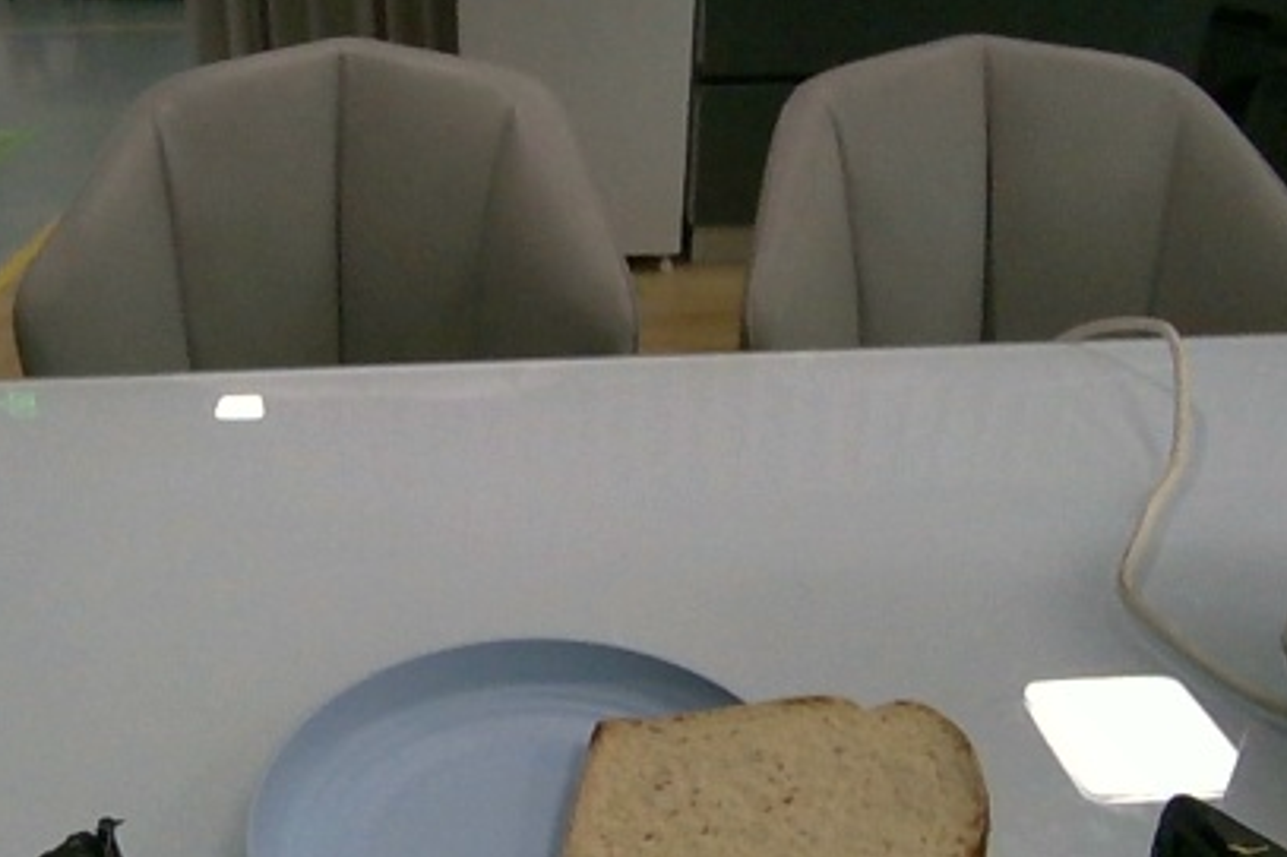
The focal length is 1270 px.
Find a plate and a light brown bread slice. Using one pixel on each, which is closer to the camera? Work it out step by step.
Plate: pixel (409, 814), depth ~ 46.8 cm
Light brown bread slice: pixel (754, 826), depth ~ 40.3 cm
Depths: 40.3 < 46.8
Answer: light brown bread slice
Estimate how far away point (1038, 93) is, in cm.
101.8
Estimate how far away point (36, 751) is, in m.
0.509
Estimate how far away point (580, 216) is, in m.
0.954
